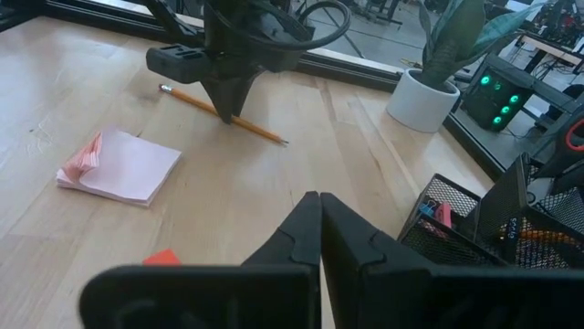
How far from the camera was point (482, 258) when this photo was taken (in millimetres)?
235

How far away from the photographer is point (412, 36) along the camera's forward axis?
4.885 metres

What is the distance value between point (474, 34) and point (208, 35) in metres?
0.363

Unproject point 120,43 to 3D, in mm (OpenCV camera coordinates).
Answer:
(-273, -193, 474)

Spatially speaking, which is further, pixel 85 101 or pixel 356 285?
pixel 85 101

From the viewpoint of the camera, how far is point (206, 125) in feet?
1.173

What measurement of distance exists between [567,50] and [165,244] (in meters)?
3.662

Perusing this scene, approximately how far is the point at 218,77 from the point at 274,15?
84 mm

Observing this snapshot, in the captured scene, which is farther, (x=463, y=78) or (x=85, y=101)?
(x=463, y=78)

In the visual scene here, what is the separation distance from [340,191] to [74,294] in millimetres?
244

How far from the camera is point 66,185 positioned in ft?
0.777

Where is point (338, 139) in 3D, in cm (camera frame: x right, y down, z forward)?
(6.7, -3.3, 41.3)

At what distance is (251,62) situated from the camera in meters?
0.318

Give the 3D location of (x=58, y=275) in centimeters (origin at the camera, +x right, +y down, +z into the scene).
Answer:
(-14.8, 7.2, 18.8)

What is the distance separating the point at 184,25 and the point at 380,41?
412.0cm

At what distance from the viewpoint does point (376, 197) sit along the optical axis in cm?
33.4

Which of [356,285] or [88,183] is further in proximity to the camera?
[88,183]

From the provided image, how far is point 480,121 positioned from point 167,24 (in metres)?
3.321

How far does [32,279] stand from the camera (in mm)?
183

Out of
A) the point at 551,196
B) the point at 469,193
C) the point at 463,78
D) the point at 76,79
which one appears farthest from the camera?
the point at 463,78

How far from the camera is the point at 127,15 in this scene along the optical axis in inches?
20.51

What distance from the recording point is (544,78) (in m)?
2.944

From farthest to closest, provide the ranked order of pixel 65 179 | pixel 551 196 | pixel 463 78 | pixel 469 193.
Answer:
pixel 463 78 > pixel 469 193 > pixel 551 196 > pixel 65 179
